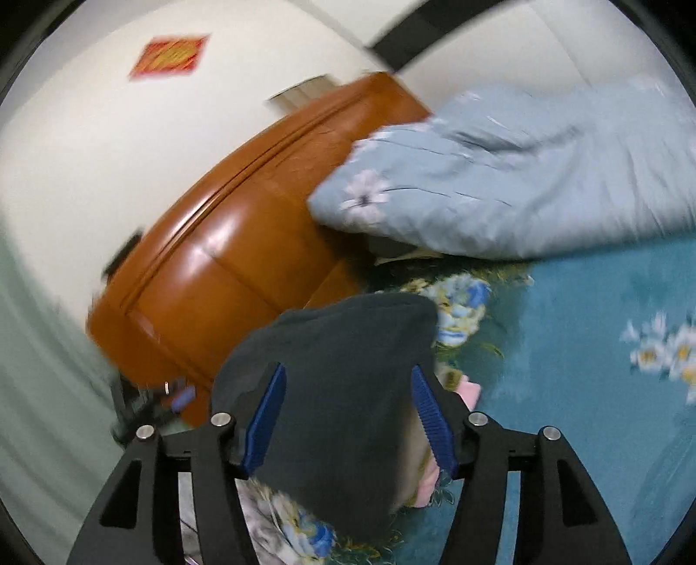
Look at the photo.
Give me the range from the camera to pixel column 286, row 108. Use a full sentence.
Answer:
Pixel column 286, row 108 is at a depth of 91.9 centimeters.
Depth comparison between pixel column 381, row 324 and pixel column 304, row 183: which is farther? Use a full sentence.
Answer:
Looking at pixel column 381, row 324 and pixel column 304, row 183, the one further back is pixel column 304, row 183.
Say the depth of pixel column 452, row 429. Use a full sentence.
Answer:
The camera is separated from pixel column 452, row 429 by 7.7 centimeters.
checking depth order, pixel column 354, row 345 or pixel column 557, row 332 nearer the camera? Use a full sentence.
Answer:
In the depth comparison of pixel column 354, row 345 and pixel column 557, row 332, the closer one is pixel column 354, row 345.
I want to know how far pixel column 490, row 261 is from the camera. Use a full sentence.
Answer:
Pixel column 490, row 261 is at a depth of 48.9 centimeters.
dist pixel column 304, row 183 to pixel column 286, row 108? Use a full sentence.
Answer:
The actual distance between pixel column 304, row 183 and pixel column 286, row 108 is close to 50.8 centimeters.
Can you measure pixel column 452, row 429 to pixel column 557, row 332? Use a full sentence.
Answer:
As the crow flies, pixel column 452, row 429 to pixel column 557, row 332 is 33.0 centimeters.
